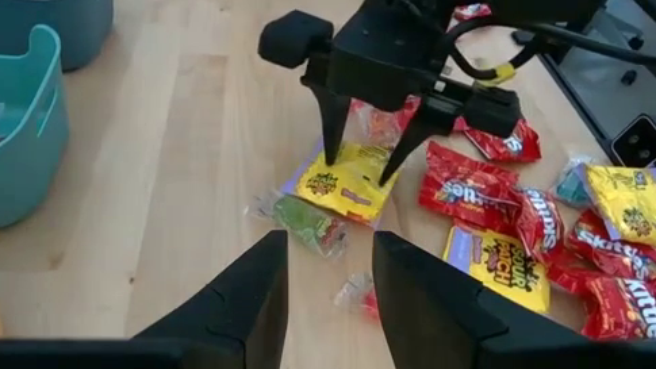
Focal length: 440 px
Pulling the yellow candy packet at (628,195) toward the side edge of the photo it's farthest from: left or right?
left
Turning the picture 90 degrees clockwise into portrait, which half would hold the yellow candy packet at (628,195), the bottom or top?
bottom
